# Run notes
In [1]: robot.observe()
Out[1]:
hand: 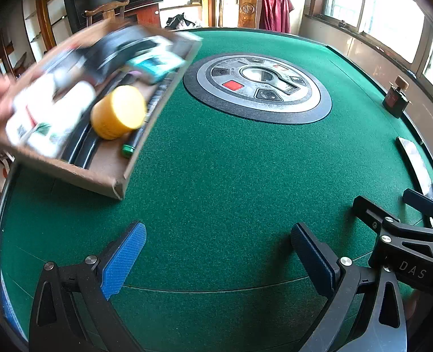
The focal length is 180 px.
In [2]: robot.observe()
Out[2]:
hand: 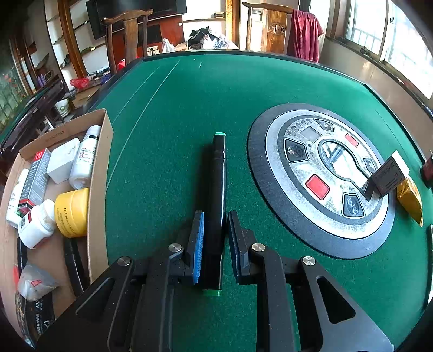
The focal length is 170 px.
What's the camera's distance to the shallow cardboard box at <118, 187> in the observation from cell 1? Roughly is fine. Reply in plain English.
The camera is separated from the shallow cardboard box at <118, 187> in the observation from cell 1 by 11 centimetres.
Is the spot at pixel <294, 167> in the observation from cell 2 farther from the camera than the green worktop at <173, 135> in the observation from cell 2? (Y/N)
N.
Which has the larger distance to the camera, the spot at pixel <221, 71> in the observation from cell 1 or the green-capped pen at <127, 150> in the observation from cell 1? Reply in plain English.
Comparing the green-capped pen at <127, 150> in the observation from cell 1 and the spot at pixel <221, 71> in the observation from cell 1, the more distant object is the spot at pixel <221, 71> in the observation from cell 1.
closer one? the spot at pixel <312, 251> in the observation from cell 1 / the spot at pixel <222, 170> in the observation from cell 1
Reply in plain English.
Between the spot at pixel <312, 251> in the observation from cell 1 and the spot at pixel <222, 170> in the observation from cell 1, the one closer to the camera is the spot at pixel <312, 251> in the observation from cell 1.
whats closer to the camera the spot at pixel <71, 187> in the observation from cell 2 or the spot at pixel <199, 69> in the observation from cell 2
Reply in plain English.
When the spot at pixel <71, 187> in the observation from cell 2 and the spot at pixel <199, 69> in the observation from cell 2 are compared by distance to the camera, the closer is the spot at pixel <71, 187> in the observation from cell 2.
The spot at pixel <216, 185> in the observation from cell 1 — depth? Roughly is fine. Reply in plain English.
The distance between the lens and the spot at pixel <216, 185> in the observation from cell 1 is 13 centimetres.
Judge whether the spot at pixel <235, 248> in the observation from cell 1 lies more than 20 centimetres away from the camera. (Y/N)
N.
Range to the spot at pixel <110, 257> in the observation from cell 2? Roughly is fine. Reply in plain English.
In camera coordinates, the spot at pixel <110, 257> in the observation from cell 2 has a depth of 11 centimetres.
